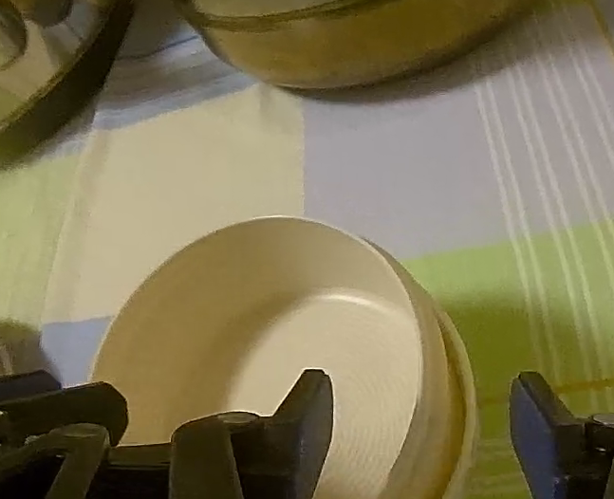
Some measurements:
Q1. What's the range from the camera to the surface at (552,287), in cm? No need to be exact. Spell it out.
A1. Twenty-eight centimetres.

Q2. What's the range from the camera to the surface at (26,286), in cm? No need to be exact. Spell it out.
A2. Forty-three centimetres.

Q3. What's the range from the camera to the surface at (14,315), in cm? No need to be exact. Spell it out.
A3. Forty-two centimetres.

Q4. What's the range from the camera to the surface at (288,313), in cm? No need to be exact. Spell it out.
A4. Twenty-six centimetres.

